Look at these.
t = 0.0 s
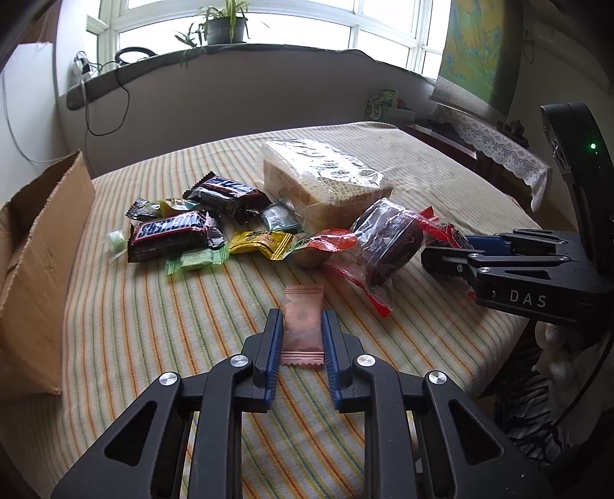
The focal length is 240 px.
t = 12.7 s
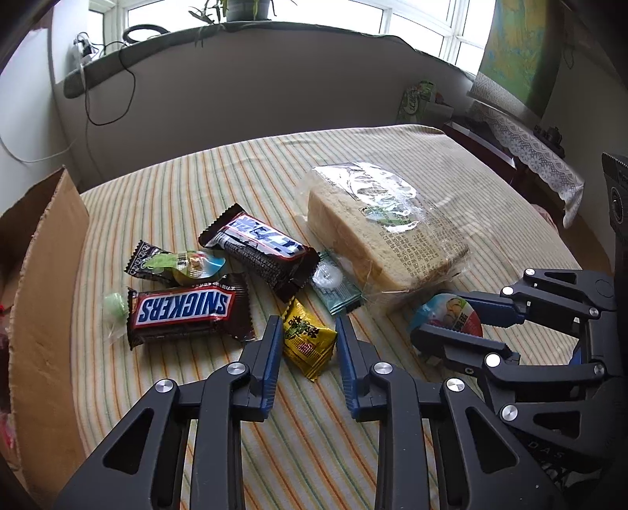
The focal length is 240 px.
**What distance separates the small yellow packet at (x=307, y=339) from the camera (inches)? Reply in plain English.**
Measured from the camera, the small yellow packet at (x=307, y=339) is 4.5 in away.

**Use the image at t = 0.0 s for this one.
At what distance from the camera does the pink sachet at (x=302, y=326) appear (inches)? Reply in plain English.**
The distance from the camera to the pink sachet at (x=302, y=326) comes out to 4.7 in.

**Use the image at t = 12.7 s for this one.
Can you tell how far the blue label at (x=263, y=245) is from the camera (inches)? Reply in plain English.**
From the lens, the blue label at (x=263, y=245) is about 5.5 in away.

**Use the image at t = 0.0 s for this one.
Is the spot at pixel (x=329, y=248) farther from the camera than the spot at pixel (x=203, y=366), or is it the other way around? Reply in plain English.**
In terms of distance to the camera, between the spot at pixel (x=329, y=248) and the spot at pixel (x=203, y=366) the larger belongs to the spot at pixel (x=329, y=248).

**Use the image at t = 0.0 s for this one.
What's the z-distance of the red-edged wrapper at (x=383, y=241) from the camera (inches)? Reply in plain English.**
The camera is separated from the red-edged wrapper at (x=383, y=241) by 5.3 in.

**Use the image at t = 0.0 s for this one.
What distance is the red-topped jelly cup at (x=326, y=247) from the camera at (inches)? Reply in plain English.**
The red-topped jelly cup at (x=326, y=247) lies at roughly 5.2 in from the camera.

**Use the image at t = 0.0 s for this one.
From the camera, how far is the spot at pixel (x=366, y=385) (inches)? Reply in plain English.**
The picture puts the spot at pixel (x=366, y=385) at a depth of 2.7 in.

